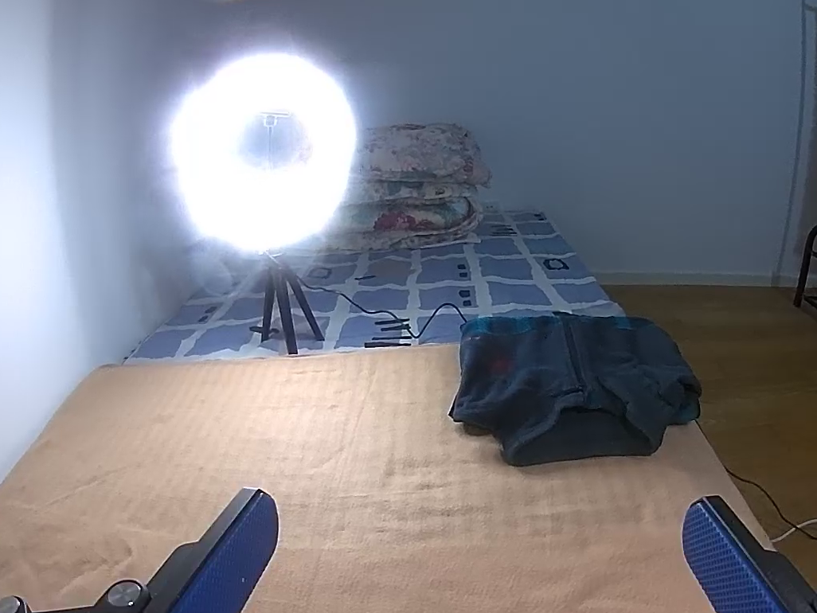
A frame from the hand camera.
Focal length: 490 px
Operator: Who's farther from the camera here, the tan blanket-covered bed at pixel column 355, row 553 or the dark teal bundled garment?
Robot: the dark teal bundled garment
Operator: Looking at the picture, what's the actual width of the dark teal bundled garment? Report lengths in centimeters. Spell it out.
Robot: thirty centimetres
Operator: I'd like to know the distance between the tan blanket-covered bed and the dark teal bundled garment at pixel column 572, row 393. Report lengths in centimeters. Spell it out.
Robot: thirty centimetres
